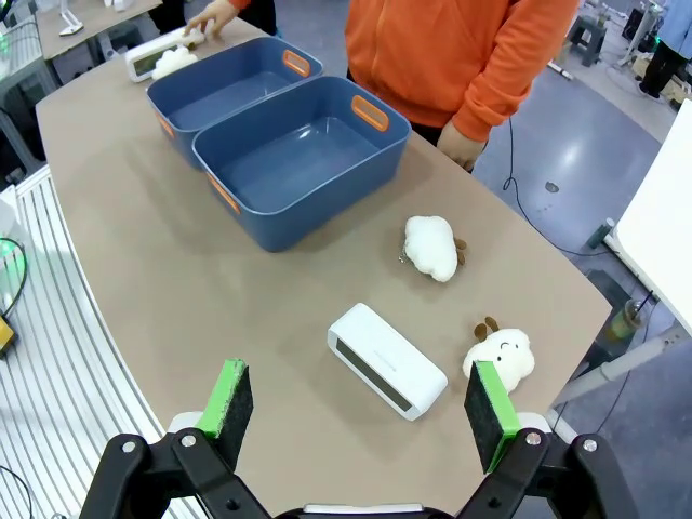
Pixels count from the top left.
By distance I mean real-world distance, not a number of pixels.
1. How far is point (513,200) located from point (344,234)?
148.4 centimetres
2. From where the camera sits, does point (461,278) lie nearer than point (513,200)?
yes
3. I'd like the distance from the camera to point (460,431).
42.1 centimetres
